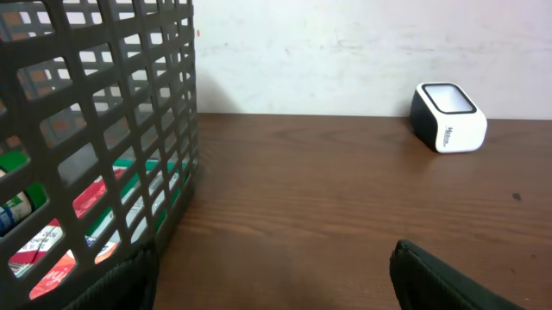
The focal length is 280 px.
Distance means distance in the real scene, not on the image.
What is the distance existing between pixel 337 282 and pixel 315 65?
0.429m

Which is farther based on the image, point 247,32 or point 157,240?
point 247,32

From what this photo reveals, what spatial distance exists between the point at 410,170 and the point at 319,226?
19.4 centimetres

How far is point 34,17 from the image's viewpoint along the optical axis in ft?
1.090

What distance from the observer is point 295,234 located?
323 millimetres

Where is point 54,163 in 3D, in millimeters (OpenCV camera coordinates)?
(-102, 4, 127)

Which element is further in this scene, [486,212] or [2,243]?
[486,212]

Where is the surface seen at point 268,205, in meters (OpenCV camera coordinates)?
(-0.012, 0.066, 0.368)

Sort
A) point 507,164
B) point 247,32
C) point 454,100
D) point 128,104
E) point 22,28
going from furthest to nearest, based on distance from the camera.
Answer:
point 247,32 > point 454,100 > point 507,164 > point 22,28 > point 128,104

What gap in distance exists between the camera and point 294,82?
1.934 feet

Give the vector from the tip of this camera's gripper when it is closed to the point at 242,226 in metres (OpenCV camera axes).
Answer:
(-0.041, 0.052, 0.239)

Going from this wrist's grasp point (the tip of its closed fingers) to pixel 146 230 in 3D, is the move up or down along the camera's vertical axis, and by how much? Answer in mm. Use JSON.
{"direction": "down", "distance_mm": 32}

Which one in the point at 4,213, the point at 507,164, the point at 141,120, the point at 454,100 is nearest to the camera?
the point at 141,120

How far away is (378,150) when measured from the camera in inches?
19.17

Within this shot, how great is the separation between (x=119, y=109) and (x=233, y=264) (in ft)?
0.623

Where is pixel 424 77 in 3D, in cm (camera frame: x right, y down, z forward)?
(29.9, -15.8, 56.7)

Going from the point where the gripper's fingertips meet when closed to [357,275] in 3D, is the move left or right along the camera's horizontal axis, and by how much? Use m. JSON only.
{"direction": "right", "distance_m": 0.080}

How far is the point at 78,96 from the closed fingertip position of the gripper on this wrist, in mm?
122

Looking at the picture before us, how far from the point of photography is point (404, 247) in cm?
8.8

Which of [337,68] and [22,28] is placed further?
[337,68]

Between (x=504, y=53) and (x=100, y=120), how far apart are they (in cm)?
68.2

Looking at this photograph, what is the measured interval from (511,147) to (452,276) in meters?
0.560

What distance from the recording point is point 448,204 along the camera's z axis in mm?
365

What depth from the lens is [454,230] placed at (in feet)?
1.072

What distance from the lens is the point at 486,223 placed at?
1.101 ft

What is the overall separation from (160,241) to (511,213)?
42.1 cm

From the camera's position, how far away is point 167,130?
0.842ft
